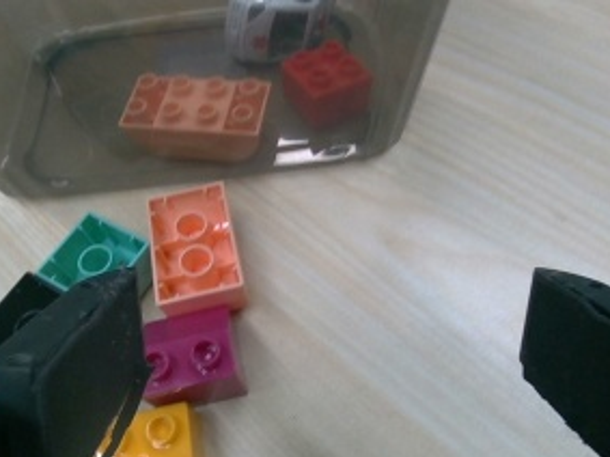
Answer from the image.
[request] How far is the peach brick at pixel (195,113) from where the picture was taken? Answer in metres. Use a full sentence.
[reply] The peach brick at pixel (195,113) is at a depth of 0.205 metres.
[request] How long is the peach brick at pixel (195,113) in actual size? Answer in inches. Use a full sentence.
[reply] The longest measurement of the peach brick at pixel (195,113) is around 2.4 inches.
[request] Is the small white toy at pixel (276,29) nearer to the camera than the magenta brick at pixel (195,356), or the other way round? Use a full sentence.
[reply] Of the magenta brick at pixel (195,356) and the small white toy at pixel (276,29), the lower depth value goes to the magenta brick.
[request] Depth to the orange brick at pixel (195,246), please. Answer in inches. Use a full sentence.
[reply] The orange brick at pixel (195,246) is at a depth of 7.0 inches.
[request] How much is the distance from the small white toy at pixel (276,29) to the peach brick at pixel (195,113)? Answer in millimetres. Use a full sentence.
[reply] Between the small white toy at pixel (276,29) and the peach brick at pixel (195,113), the distance is 57 millimetres.
